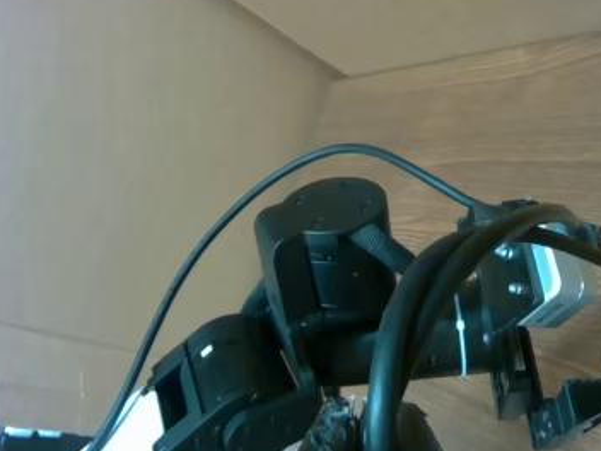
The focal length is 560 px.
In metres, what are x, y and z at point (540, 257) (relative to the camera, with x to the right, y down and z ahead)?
(0.112, 0.015, 0.245)

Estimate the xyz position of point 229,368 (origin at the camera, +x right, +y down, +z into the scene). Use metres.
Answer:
(-0.036, 0.076, 0.305)

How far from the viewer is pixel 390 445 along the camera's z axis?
7.4cm

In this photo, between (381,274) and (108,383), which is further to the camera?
(108,383)

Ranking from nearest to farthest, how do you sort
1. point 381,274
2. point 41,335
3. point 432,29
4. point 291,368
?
point 381,274 → point 291,368 → point 432,29 → point 41,335

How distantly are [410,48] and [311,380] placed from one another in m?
0.679

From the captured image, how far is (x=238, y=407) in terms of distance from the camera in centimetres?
29.1

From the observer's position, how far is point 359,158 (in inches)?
37.04

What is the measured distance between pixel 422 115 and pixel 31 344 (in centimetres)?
70.5

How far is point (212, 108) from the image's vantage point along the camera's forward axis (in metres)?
1.021

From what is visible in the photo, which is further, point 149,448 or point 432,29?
point 432,29

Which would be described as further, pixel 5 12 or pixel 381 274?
pixel 5 12

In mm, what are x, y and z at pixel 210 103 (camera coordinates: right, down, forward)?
(-153, -217, 1018)

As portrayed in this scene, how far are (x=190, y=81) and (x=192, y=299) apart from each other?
38.6 cm

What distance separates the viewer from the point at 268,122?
1076 millimetres

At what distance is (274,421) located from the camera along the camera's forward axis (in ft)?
0.965

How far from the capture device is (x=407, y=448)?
0.073 m

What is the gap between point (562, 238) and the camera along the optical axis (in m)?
0.244

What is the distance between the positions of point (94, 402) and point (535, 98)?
0.850 meters

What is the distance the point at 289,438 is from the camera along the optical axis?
0.997 ft

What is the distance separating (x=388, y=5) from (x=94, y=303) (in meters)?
0.663

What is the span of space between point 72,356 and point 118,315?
0.302 ft

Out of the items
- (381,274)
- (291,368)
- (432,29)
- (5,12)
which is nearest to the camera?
(381,274)
